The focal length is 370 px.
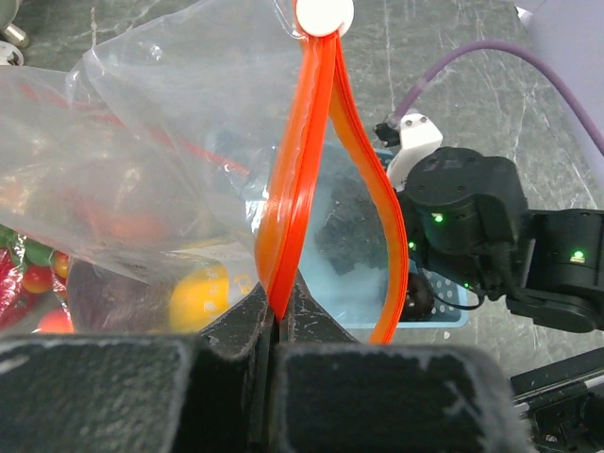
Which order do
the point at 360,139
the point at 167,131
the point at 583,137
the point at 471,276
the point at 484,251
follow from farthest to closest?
the point at 583,137, the point at 167,131, the point at 471,276, the point at 484,251, the point at 360,139

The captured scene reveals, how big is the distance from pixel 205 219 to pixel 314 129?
27.2 cm

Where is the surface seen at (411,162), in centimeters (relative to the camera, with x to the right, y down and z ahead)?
(10.2, -6.1, 34.2)

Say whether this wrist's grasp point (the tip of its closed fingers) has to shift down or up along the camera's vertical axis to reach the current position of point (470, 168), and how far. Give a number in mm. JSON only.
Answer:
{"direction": "up", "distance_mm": 60}

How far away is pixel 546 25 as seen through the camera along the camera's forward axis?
0.788m

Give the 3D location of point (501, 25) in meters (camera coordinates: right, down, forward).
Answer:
(0.415, -0.422, 0.756)

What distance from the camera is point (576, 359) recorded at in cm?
53.5

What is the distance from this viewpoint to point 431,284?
45.2 cm

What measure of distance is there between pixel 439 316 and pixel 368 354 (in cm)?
42.1

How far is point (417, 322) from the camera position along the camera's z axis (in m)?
0.398

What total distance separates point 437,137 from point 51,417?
0.354 m

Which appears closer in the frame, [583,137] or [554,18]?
[583,137]

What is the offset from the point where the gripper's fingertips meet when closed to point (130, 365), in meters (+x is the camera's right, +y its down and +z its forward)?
(-0.018, -0.005, -0.114)

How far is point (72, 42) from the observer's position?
465mm

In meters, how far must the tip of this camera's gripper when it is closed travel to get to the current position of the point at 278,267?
0.041

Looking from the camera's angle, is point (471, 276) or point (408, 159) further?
point (408, 159)

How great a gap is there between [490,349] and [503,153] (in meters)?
0.336

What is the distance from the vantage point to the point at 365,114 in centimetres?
56.7

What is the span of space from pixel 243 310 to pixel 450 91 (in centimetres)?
66.0

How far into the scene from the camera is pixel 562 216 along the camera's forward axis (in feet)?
0.863

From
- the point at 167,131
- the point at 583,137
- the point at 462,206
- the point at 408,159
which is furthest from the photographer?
the point at 583,137

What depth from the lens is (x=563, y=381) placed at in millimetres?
517

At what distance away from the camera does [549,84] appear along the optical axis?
73.9 cm

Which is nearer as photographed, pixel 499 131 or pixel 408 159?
pixel 408 159

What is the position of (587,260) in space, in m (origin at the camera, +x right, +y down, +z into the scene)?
(0.189, 0.021, 0.241)

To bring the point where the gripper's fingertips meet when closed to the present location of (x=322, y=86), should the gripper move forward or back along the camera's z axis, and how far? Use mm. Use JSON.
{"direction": "back", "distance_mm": 42}

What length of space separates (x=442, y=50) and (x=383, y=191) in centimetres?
63.0
